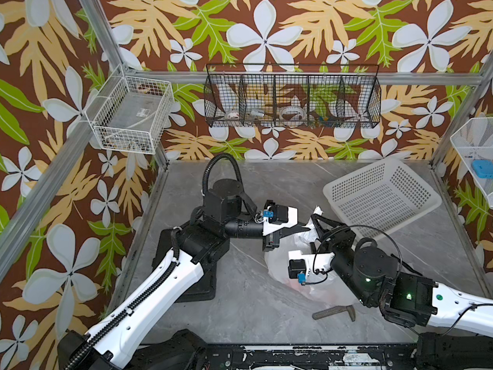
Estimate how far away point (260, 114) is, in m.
0.986
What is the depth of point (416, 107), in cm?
106.6
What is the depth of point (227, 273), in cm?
91.5
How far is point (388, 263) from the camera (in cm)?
46.3
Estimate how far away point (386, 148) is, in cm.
122.1
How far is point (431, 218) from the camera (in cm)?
106.6
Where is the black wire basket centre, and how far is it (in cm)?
(256, 94), 100.9 cm
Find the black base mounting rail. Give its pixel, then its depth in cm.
(400, 356), 76.6 cm
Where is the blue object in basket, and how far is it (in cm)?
(484, 169), 84.1 cm
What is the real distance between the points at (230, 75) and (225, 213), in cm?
57.7
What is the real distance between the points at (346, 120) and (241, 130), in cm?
41.9
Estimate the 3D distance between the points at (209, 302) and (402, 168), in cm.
82.6
